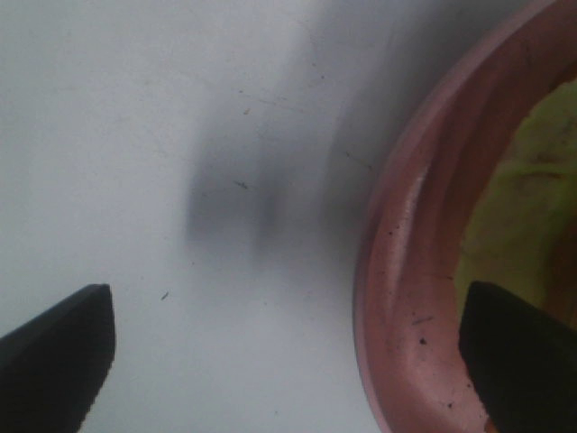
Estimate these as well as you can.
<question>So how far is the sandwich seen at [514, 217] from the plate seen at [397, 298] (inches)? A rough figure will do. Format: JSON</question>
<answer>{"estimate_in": 2}</answer>
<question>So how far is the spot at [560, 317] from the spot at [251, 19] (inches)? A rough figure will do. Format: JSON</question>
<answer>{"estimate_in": 5}</answer>
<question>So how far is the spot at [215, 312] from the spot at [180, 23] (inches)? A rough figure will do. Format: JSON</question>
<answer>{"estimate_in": 4}</answer>
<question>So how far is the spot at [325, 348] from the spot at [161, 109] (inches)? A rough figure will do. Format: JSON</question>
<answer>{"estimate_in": 4}</answer>
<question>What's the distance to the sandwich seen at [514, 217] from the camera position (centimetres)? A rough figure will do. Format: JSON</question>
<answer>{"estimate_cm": 14}</answer>
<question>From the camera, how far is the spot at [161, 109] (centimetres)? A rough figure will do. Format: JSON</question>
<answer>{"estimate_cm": 15}</answer>
